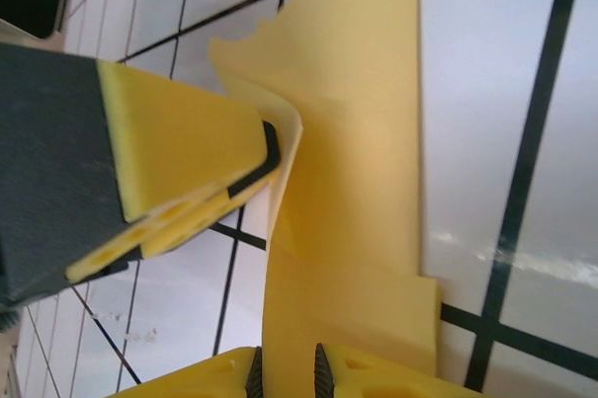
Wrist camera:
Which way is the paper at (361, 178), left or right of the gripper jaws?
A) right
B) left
A)
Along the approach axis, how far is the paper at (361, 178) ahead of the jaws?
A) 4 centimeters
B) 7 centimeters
A)
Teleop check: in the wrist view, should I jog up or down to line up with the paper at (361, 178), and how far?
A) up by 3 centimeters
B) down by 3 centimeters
A)
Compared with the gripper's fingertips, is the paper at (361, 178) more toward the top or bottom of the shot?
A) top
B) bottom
A)
